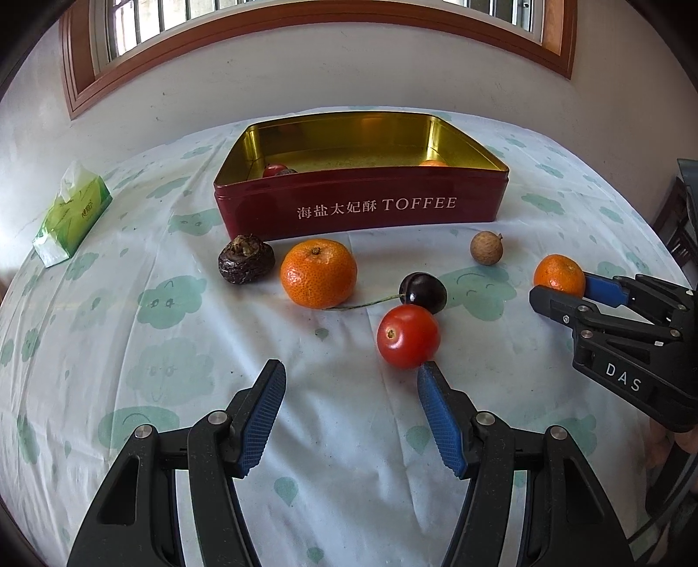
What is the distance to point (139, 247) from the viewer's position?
19.9 centimetres

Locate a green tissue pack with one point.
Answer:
(72, 214)

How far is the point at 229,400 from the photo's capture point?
121 millimetres

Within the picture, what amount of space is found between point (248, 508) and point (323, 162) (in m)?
0.32

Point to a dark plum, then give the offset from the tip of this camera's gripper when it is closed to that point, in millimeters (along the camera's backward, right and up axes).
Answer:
(423,292), offset (-6, 38, 36)

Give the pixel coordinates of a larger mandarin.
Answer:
[319, 274]

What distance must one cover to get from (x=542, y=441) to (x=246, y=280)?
0.17 meters

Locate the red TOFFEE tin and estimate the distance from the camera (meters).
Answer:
[362,210], 0.188 meters

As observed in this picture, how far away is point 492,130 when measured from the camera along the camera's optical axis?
16.92 inches

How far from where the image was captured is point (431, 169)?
16.7cm

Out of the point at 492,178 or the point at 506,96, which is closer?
the point at 492,178

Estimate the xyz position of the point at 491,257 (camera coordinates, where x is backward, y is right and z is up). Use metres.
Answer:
(-0.165, 0.096, 0.026)

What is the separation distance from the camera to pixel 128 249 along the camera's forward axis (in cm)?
19.9

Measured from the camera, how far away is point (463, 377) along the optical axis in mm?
128

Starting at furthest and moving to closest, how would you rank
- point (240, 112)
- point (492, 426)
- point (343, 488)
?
point (240, 112), point (343, 488), point (492, 426)

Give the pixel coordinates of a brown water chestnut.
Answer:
[247,258]

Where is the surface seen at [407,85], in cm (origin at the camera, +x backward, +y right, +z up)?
(-50.8, 14.1, 52.5)

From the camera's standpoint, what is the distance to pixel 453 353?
137mm

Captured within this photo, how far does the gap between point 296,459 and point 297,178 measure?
16.1 centimetres

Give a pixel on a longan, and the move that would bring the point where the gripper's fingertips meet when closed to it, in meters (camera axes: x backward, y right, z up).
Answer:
[487,247], offset (-0.034, 0.093, 0.067)

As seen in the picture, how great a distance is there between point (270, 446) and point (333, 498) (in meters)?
0.04

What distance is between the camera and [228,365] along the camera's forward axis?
0.436 ft
